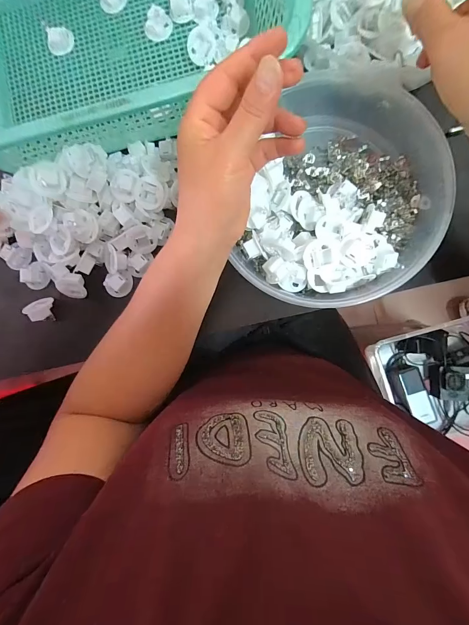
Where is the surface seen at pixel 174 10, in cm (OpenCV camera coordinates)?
(-6.9, -34.6, 34.6)

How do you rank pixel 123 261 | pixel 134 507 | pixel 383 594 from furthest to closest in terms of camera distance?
pixel 123 261, pixel 134 507, pixel 383 594

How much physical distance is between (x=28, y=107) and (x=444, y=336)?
85.1 centimetres

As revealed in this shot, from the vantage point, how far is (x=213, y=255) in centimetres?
24.1

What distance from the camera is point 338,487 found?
0.660 feet

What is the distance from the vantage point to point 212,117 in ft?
0.690

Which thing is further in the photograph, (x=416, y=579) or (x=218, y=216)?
(x=218, y=216)

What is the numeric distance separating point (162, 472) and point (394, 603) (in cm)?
14.4

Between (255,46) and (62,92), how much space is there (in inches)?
11.74

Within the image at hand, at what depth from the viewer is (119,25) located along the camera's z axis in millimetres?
364

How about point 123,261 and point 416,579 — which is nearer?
point 416,579

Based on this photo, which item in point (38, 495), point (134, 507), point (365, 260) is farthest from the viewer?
point (365, 260)

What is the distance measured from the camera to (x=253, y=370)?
1.245 ft

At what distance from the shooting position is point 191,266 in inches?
9.33

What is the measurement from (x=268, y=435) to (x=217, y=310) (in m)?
0.214

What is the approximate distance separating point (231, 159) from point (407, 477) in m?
0.244

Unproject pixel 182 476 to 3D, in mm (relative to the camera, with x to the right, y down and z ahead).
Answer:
(-34, 108, 199)

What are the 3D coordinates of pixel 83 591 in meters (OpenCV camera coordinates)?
(-0.075, 0.137, 0.149)

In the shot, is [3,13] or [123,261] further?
[3,13]

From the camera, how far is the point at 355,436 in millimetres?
227

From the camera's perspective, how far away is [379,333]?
41.82 inches

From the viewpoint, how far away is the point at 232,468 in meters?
0.200

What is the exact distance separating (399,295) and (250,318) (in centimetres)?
76.9
